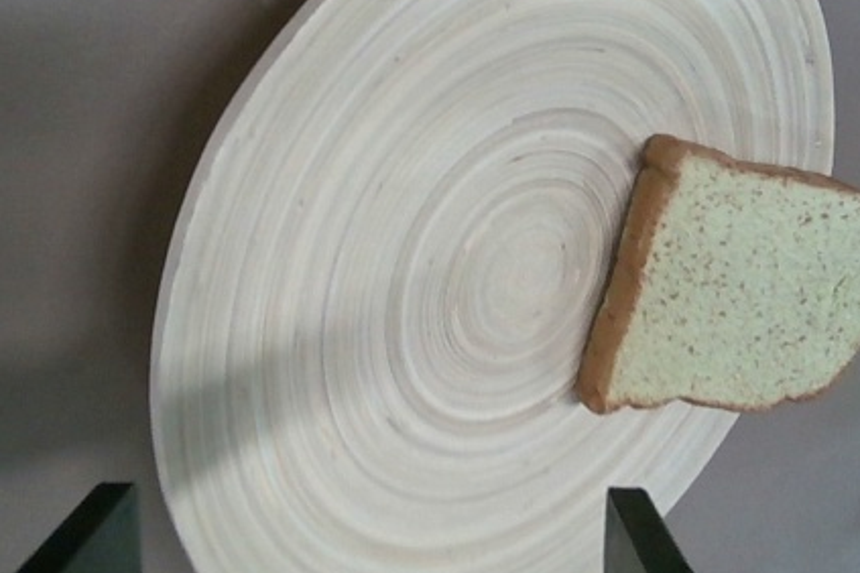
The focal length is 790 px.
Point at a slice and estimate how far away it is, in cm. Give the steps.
Location: (751, 279)
Edge pixels: (713, 406), (780, 167)
Apparent span = √((780 − 713)² + (406 − 167)²) = 248 px
True span ≈ 10.7 cm
Distance from the camera = focal length × true span / apparent span = 790 × 10.7 / 248 = 34.1 cm
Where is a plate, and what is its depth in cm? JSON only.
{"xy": [385, 466], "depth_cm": 27.8}
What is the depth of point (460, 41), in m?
0.230
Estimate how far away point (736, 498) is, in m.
0.496
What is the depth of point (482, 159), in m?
0.264
